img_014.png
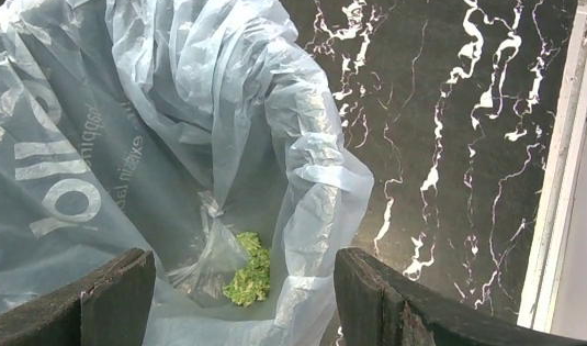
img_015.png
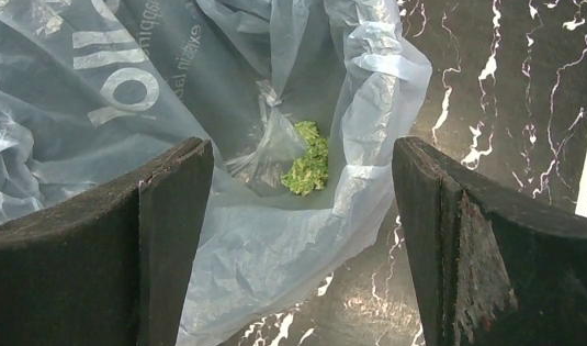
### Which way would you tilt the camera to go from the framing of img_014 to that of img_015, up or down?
down

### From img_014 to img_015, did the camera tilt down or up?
down

